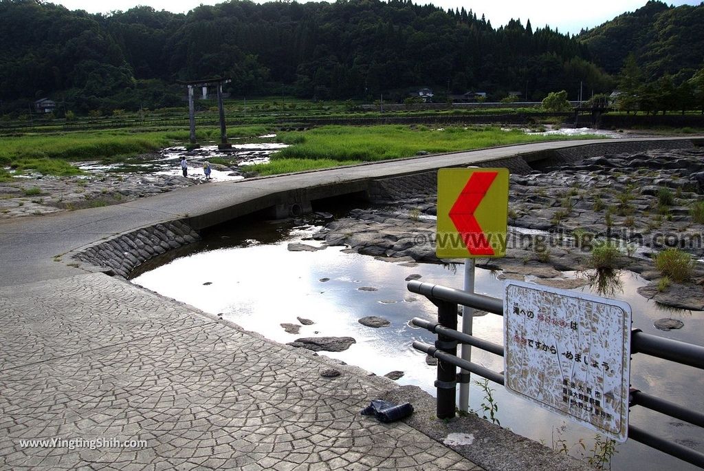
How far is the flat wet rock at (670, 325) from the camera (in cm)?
642.6
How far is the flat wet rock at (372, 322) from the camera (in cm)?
655.1
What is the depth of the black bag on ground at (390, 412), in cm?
334.2
